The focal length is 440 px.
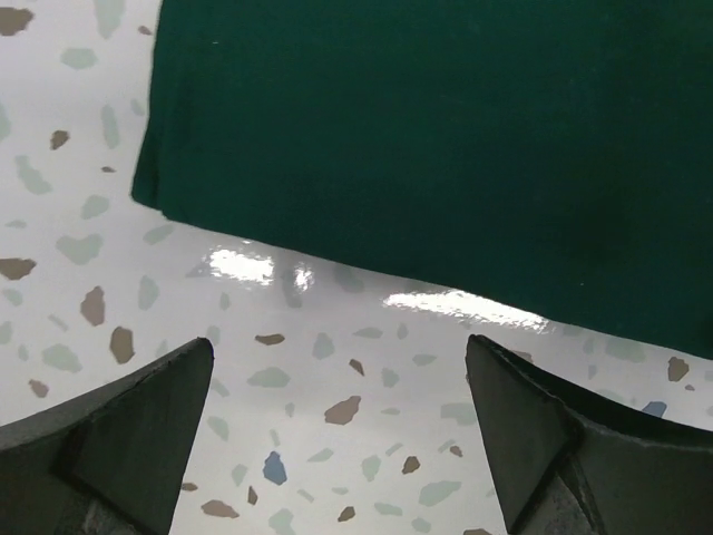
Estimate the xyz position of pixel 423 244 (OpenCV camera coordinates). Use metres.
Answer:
(0.027, -0.012, 0.195)

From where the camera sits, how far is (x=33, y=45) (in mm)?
177

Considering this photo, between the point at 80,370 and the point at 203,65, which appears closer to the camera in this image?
the point at 203,65

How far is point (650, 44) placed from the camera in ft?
0.546

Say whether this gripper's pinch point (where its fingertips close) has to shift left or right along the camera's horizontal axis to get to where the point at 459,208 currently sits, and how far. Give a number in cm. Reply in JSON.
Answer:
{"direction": "right", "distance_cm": 5.0}

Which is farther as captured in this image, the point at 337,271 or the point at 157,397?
the point at 337,271

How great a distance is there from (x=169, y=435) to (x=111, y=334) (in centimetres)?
12.5

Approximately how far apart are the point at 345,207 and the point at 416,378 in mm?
91

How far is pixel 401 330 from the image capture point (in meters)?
0.209

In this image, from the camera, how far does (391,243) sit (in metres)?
0.195

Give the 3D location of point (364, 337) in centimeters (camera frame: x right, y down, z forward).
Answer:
(0.0, 3.2, 21.1)

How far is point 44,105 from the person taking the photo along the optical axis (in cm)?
18.4

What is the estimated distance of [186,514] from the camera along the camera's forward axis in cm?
24.4

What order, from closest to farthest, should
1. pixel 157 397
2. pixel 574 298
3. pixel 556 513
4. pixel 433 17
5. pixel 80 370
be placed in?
pixel 556 513 < pixel 157 397 < pixel 433 17 < pixel 574 298 < pixel 80 370

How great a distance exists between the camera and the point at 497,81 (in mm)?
176

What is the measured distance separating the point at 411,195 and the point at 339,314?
0.214 feet

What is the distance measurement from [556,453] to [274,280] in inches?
5.79

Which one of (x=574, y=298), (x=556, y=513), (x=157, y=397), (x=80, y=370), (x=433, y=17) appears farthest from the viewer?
(x=80, y=370)

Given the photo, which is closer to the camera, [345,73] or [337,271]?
[345,73]

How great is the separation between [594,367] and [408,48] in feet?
0.562

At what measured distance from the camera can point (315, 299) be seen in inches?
8.09

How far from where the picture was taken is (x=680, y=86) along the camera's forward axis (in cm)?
17.0

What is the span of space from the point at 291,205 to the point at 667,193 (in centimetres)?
16.1

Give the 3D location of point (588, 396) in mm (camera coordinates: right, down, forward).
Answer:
(48, 27, 92)

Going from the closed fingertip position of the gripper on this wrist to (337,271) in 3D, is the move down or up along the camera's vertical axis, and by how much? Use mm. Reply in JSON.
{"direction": "up", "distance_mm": 24}

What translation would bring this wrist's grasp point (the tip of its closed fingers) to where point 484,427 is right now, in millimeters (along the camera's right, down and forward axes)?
(44, 23, -18)

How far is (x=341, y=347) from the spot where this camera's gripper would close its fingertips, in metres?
0.065
